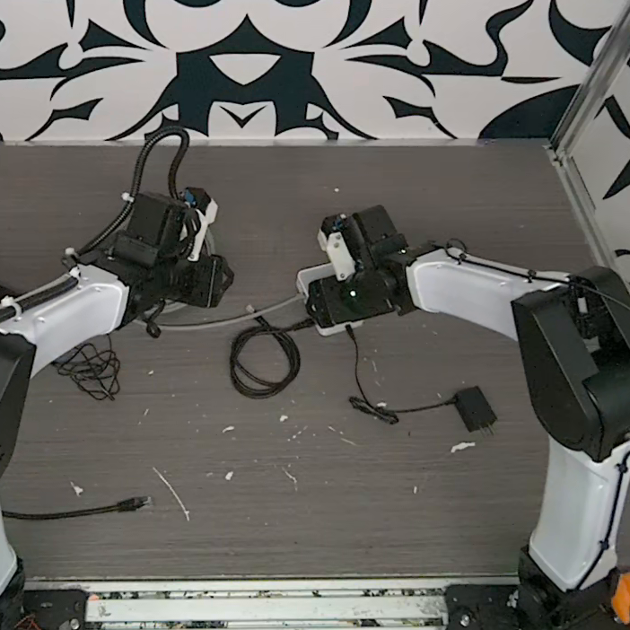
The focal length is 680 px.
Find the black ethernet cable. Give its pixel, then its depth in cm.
(135, 503), 83.4 cm
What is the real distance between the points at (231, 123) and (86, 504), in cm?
69.6
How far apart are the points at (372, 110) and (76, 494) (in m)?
0.806
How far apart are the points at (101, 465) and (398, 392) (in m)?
0.410
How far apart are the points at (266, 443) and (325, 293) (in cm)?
21.3
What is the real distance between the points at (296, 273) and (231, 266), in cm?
10.8
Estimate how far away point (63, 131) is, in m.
1.271
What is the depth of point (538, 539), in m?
0.664
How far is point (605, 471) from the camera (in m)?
0.560
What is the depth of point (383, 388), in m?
0.944
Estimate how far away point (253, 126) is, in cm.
127.1
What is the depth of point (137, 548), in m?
0.819
